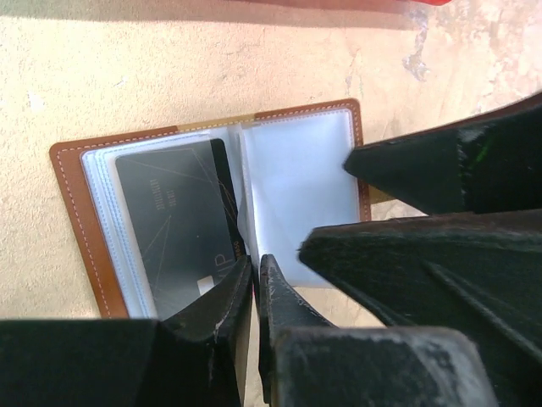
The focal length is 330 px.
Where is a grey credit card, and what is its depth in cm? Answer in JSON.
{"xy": [178, 188], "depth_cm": 17.5}
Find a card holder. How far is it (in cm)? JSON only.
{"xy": [292, 188], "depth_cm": 18.1}
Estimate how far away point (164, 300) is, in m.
0.177
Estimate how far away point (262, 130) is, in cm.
17.5
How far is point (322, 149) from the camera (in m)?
0.176
